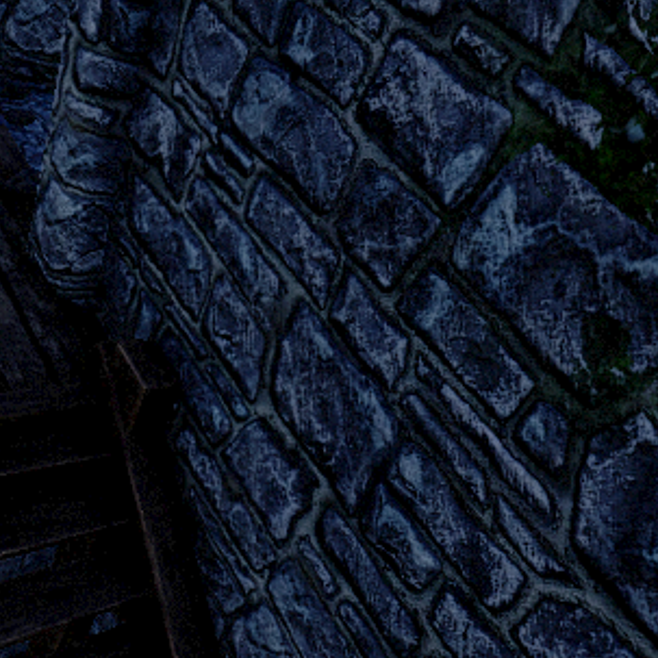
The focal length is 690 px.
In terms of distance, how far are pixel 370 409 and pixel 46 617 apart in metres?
2.12

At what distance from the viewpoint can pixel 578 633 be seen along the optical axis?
2.11 metres

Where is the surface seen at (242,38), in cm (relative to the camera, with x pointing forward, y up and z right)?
(334, 129, -36)

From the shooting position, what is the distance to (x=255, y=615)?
3.61m

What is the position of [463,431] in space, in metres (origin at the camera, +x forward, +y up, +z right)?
(2.45, -0.38, 0.50)

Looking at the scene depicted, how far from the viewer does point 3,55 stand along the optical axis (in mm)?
6975

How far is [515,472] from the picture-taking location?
228 cm

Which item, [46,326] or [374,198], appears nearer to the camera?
[374,198]

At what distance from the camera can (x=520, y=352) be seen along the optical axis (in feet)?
7.35

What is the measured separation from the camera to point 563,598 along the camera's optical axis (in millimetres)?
2149

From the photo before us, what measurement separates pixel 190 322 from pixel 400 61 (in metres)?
1.89

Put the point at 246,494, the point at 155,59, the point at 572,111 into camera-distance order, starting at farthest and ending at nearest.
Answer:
1. the point at 155,59
2. the point at 246,494
3. the point at 572,111

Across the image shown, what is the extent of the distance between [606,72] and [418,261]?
913mm

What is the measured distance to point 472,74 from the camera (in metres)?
2.34

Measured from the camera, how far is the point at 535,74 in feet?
7.04

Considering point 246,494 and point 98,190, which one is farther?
point 98,190

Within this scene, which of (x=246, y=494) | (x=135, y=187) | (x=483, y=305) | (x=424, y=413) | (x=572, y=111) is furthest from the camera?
(x=135, y=187)

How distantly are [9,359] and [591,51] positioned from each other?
11.8 ft

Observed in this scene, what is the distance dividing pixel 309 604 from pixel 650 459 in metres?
1.93

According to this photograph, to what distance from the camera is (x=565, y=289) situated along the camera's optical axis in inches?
82.5

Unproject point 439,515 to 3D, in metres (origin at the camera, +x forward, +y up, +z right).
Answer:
(2.56, -0.72, 0.43)

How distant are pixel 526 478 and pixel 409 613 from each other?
34.5 inches

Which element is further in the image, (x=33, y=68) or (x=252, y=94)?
(x=33, y=68)
